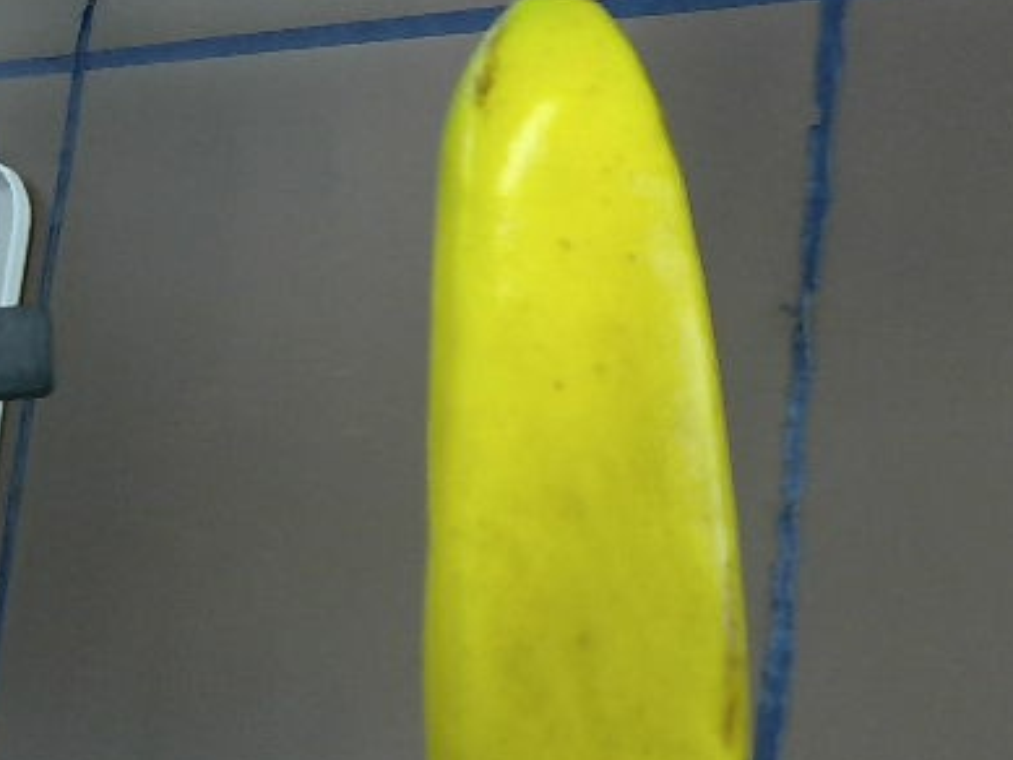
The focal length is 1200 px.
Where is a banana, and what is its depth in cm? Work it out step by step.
Pixel: (584, 586)
Edges: (428, 441), (725, 441)
Apparent size = 725 - 428 = 297 px
Real size ≈ 3.4 cm
Distance = focal length × real size / apparent size = 1200 × 3.4 / 297 = 13.7 cm
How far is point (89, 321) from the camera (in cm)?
59.8
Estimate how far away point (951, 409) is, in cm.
36.0
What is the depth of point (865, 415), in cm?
37.4
